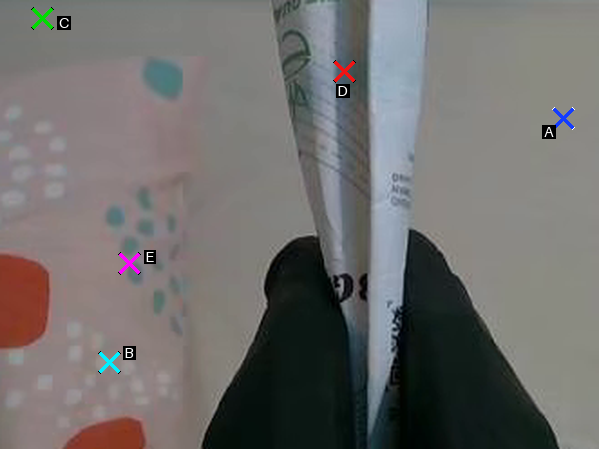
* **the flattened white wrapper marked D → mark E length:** 377 millimeters.
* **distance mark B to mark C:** 547 millimeters.
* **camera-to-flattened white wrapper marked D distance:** 89 millimeters.
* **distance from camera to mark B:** 407 millimeters.
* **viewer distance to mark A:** 780 millimeters.
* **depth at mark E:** 448 millimeters.
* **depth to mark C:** 816 millimeters.
